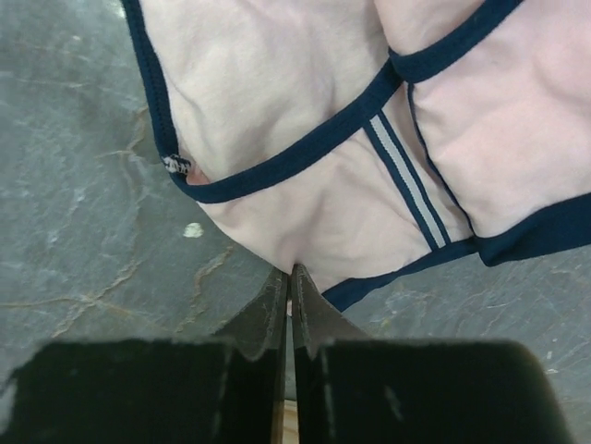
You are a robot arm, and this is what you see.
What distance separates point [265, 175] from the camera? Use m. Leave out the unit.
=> 0.11
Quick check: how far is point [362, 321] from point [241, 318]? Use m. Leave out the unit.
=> 0.10
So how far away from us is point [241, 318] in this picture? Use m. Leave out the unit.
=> 0.09
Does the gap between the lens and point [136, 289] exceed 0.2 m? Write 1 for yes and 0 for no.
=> 0
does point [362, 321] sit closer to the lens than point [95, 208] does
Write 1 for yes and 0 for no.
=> 0
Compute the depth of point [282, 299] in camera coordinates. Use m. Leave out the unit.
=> 0.10
